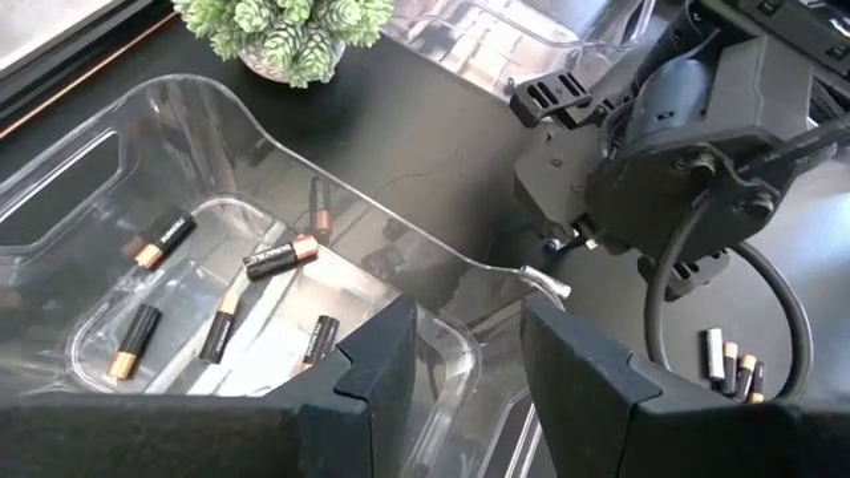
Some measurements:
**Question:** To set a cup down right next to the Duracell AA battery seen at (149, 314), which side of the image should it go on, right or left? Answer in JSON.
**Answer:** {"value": "left"}

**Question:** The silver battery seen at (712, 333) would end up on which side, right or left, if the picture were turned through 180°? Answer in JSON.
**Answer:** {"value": "left"}

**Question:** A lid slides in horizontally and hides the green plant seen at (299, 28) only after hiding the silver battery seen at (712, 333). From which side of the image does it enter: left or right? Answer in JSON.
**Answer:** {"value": "right"}

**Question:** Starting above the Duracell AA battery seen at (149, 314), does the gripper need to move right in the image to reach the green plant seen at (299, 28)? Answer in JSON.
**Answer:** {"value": "yes"}

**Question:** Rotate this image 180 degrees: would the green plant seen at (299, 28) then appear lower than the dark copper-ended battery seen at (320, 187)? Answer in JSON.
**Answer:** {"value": "yes"}

